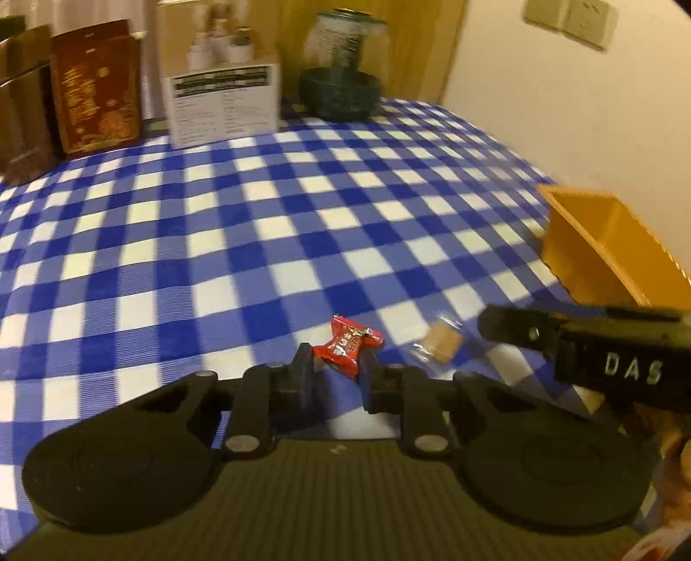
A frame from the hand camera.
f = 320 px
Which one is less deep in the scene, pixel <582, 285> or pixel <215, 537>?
Pixel <215, 537>
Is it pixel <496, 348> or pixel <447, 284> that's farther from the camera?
Pixel <447, 284>
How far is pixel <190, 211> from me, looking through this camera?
Approximately 24.9 centimetres
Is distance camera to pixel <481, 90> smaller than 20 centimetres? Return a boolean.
False
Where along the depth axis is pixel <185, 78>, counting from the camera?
Approximately 27.4 centimetres
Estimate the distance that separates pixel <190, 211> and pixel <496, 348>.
Approximately 25.7 centimetres
